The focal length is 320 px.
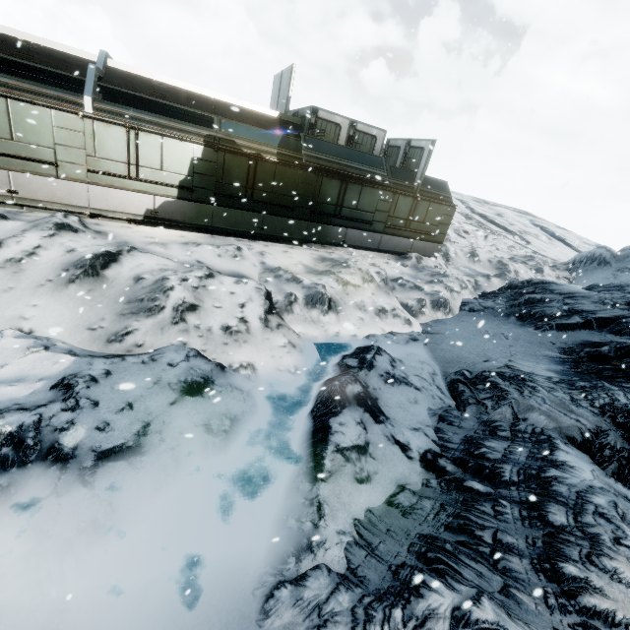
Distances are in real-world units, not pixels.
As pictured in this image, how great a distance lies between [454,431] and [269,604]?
4.03 metres

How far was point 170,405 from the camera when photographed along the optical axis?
195 inches

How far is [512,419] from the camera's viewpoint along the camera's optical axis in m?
5.59

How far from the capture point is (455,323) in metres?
10.5

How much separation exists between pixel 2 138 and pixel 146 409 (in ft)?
30.1

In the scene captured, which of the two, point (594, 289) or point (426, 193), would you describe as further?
point (594, 289)

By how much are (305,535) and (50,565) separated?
2.58 m

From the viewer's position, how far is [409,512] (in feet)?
13.3

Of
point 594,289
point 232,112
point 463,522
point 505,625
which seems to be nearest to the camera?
point 505,625

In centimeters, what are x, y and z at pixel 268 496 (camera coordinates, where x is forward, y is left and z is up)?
(429, 64, -248)

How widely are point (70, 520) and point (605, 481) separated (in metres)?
6.36

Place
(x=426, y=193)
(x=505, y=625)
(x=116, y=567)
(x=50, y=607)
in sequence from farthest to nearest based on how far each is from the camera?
1. (x=426, y=193)
2. (x=116, y=567)
3. (x=50, y=607)
4. (x=505, y=625)

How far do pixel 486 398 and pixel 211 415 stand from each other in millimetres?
5285

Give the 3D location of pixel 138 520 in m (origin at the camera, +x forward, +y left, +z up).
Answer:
(3.64, 2.04, -2.37)

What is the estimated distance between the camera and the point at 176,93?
36.9 ft

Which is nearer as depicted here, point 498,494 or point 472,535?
point 472,535

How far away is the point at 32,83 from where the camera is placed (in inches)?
338

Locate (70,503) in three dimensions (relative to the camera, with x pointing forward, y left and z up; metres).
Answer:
(3.54, 2.75, -2.12)

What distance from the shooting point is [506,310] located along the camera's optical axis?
11227mm

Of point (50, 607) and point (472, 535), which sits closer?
point (50, 607)

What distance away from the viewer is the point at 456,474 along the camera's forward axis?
4602 millimetres

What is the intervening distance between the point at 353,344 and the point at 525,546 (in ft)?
18.4

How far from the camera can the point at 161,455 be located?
4.29 m
